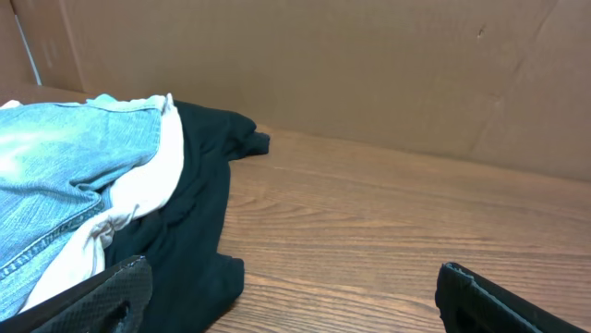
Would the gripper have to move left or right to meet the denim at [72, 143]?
The answer is left.

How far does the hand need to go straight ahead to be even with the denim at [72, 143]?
That'd be 10 inches.

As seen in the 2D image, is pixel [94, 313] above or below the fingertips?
In the 2D image, pixel [94, 313] is below the fingertips.

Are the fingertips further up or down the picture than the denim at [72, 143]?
The fingertips are further down in the picture.

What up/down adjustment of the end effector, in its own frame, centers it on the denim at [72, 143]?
It's 2 inches down in the gripper's frame.

